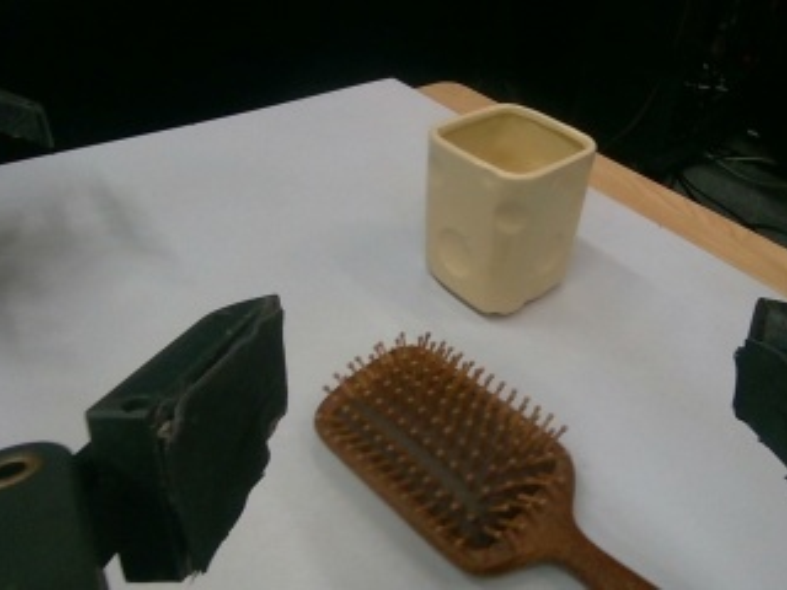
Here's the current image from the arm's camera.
- What's the grasp width for the cup at (x=534, y=205)? Roughly is fine.
- About 4 inches.
- The cup at (x=534, y=205) — real length? Roughly is fine.
- About 5 inches.
